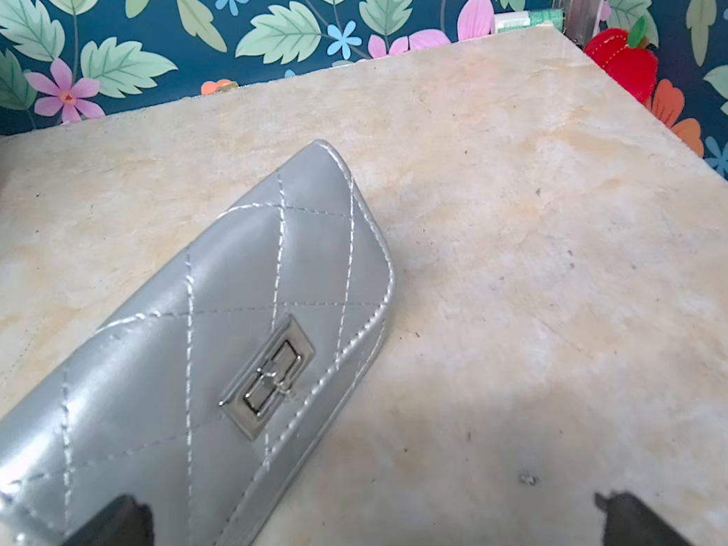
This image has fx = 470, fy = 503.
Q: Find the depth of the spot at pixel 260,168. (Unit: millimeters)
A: That's 334 millimeters.
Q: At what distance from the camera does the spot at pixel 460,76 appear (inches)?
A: About 15.5 inches.
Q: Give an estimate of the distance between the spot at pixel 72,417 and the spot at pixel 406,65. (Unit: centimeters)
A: It's about 38.2 centimeters.
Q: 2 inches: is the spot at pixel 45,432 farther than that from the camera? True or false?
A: true
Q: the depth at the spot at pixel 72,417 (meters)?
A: Roughly 0.109 meters.
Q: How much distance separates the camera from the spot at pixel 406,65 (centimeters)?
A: The spot at pixel 406,65 sits about 41.4 centimeters away.
